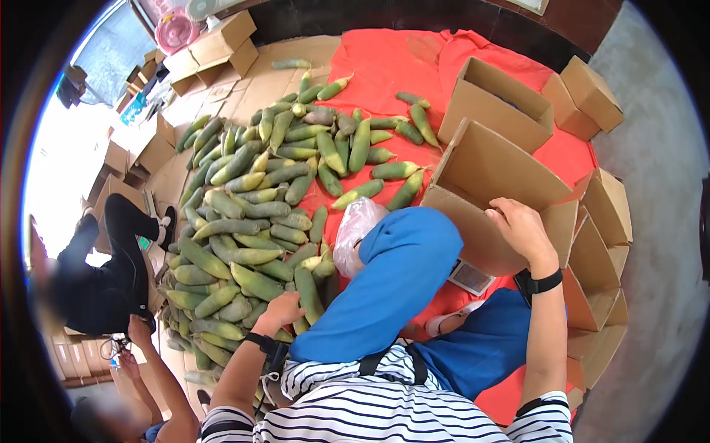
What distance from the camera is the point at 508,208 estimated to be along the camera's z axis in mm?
329

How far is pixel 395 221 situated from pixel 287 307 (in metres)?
0.299

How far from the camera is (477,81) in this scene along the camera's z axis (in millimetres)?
630

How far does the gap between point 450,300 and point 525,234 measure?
18.67 inches

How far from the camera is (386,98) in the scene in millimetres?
905

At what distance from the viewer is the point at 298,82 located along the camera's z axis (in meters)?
1.004

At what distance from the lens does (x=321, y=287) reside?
0.711 meters

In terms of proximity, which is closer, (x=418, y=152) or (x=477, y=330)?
(x=477, y=330)

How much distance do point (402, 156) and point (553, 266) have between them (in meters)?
0.693

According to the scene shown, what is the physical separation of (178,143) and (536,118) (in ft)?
5.891

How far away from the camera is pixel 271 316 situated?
1.303 ft

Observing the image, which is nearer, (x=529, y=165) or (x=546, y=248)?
(x=546, y=248)

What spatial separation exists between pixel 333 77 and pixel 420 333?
1.205 meters

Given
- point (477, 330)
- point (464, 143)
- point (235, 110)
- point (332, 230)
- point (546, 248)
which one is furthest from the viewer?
point (235, 110)

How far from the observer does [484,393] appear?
0.685m

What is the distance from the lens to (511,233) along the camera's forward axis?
317 mm

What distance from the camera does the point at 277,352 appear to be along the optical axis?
1.264 feet

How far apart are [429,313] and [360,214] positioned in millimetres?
396

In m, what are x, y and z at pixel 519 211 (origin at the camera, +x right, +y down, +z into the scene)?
(0.240, -0.031, 0.312)

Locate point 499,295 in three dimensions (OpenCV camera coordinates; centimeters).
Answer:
(31.8, 16.2, 48.7)

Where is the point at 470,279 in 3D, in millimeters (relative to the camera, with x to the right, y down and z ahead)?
(321, 158, 677)

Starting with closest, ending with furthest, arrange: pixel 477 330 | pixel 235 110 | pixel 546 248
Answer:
pixel 546 248, pixel 477 330, pixel 235 110
